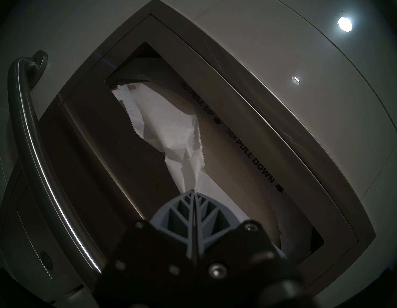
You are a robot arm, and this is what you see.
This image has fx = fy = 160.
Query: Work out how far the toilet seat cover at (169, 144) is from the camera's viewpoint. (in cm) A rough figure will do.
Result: 14 cm.
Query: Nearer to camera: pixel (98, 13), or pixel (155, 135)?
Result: Pixel (155, 135).
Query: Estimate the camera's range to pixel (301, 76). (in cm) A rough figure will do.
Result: 16 cm.
